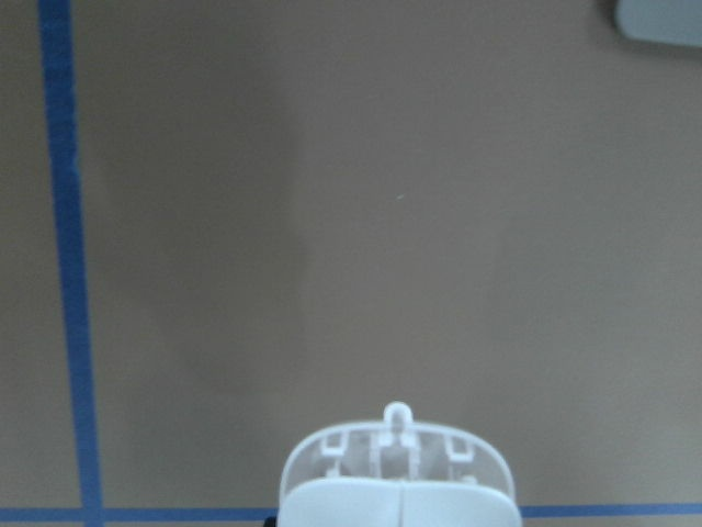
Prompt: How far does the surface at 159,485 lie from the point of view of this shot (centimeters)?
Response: About 26.3 cm

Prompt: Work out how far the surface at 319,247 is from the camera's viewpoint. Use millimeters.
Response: About 211 mm

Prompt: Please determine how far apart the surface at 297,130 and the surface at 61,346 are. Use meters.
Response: About 0.140 m

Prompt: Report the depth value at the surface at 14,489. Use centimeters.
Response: About 25.7 cm

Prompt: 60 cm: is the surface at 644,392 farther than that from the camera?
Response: No

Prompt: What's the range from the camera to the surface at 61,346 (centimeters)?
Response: About 22.2 cm

